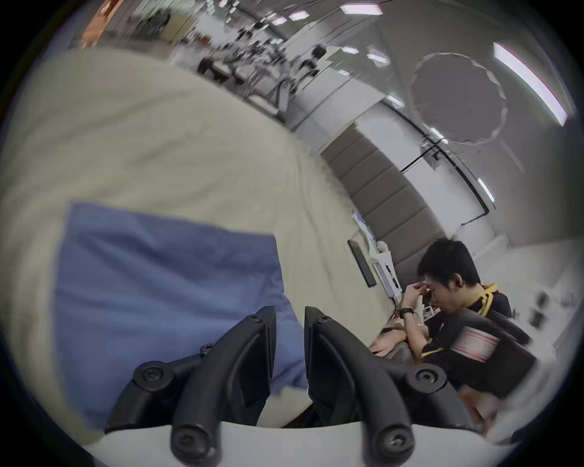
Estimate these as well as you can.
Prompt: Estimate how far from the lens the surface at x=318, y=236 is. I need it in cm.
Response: The depth is 42.4 cm.

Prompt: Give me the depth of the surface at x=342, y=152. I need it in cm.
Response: Looks like 109.5 cm.

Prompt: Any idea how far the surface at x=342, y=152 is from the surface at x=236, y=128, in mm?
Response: I get 873 mm.

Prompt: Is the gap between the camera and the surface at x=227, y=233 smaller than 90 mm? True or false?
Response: false

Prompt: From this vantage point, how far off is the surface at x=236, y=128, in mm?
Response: Somewhere near 441 mm.

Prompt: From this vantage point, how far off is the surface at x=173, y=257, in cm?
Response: The surface at x=173, y=257 sits about 14.7 cm away.

